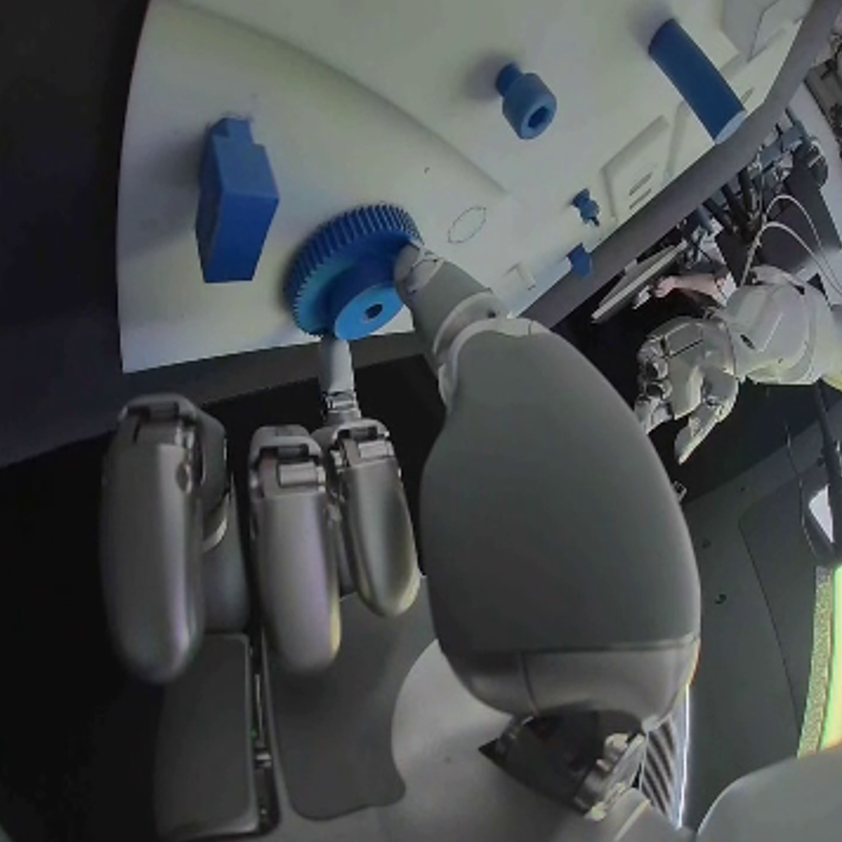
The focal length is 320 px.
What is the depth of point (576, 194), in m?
0.181
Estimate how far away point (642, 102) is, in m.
0.115
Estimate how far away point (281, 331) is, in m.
0.141
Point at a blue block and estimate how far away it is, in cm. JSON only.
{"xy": [234, 194], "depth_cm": 4.8}
